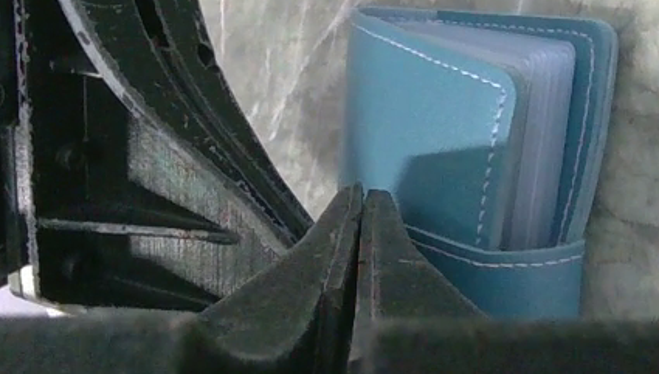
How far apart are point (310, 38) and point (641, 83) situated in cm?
13.8

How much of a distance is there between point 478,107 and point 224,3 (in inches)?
8.32

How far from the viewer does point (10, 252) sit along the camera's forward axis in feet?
0.584

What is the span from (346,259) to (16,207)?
0.349 feet

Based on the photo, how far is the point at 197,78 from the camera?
0.177 metres

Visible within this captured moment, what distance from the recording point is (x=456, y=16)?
158 millimetres

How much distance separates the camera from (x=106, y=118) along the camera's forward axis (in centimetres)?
17.3

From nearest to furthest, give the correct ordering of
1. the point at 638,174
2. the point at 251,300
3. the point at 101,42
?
the point at 251,300, the point at 638,174, the point at 101,42

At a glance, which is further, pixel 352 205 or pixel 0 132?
pixel 0 132

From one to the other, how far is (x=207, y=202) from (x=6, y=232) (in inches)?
2.05

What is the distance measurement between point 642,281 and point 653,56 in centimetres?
4.2

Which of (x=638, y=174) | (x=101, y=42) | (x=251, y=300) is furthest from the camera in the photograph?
(x=101, y=42)

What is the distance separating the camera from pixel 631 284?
12.7 centimetres

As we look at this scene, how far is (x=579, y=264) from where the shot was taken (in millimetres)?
133

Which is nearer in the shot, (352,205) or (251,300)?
(251,300)

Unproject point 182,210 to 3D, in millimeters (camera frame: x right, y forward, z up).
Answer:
(-36, 173, -5)

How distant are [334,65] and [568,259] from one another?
119 millimetres

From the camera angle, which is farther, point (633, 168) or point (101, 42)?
point (101, 42)

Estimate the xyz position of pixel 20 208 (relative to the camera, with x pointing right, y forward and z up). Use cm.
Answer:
(-7.5, 17.2, -0.5)

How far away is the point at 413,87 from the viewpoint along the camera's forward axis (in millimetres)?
149

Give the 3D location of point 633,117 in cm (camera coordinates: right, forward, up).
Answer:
(5.8, 12.3, 1.3)

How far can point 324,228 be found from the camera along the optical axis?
0.383 feet

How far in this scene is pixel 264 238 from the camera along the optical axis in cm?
16.5
